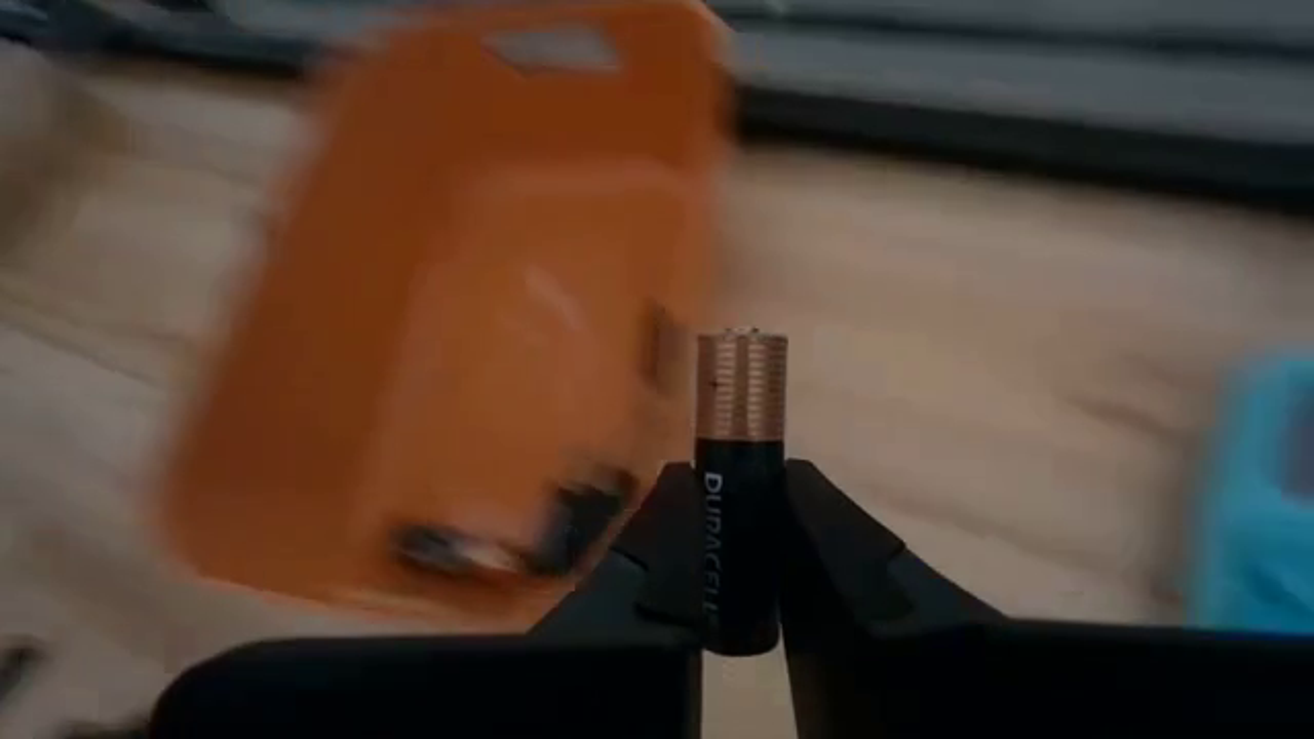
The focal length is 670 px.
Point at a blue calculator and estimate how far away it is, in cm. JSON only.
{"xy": [1253, 577], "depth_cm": 16.6}
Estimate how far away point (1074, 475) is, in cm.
20.3
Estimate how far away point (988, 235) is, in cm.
24.3
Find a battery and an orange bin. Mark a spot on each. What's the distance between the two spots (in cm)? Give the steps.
Battery: at (742, 352), depth ≈ 9.7 cm
Orange bin: at (448, 368), depth ≈ 27.2 cm
Gap in the image plane ≈ 9.8 cm
Depth gap = 27.2 − 9.7 = 17.5 cm
Total distance = √(gap in the image plane² + depth gap²) = √(9.8² + 17.5²) = 20.1 cm
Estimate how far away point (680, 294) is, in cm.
26.0
